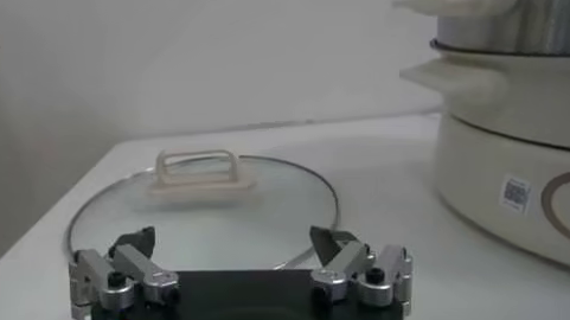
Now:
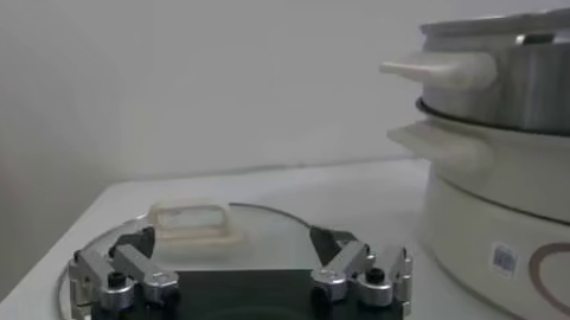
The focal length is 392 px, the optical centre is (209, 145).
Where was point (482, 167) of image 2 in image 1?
[498, 99]
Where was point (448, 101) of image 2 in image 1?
[464, 32]
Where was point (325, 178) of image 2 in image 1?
[334, 133]
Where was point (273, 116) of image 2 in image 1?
[282, 72]
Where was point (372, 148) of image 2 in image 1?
[383, 104]
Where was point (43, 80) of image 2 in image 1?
[49, 36]
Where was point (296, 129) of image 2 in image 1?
[306, 85]
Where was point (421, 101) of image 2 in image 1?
[435, 41]
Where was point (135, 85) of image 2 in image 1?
[142, 41]
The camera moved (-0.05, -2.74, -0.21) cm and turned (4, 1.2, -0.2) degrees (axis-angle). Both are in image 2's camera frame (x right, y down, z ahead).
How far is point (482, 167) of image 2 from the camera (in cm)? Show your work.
In image 1: (498, 99)
Lens distortion: small
Corrected for the turn = (498, 99) rotated by (-4, -1.2, 0.2) degrees = (484, 128)
Shift in y = 128 - 167 = -39 px
Pixels from centre = 128 - 145 = -17 px
Depth = (focal length · move down - pixels from centre · move ahead) / shift = (392 · (-2.74) - (-17) · (-0.21)) / (-39) = (-1074.08 - 3.57) / (-39) = -1077.65 / (-39) = 27.6 cm
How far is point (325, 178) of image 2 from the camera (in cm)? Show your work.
In image 1: (334, 133)
Lens distortion: small
Corrected for the turn = (334, 133) rotated by (-4, -1.2, 0.2) degrees = (325, 161)
Shift in y = 161 - 178 = -17 px
Pixels from centre = 161 - 145 = 16 px
Depth = (focal length · move down - pixels from centre · move ahead) / shift = (392 · (-2.74) - 16 · (-0.21)) / (-17) = (-1074.08 - (-3.36)) / (-17) = -1070.72 / (-17) = 63.0 cm
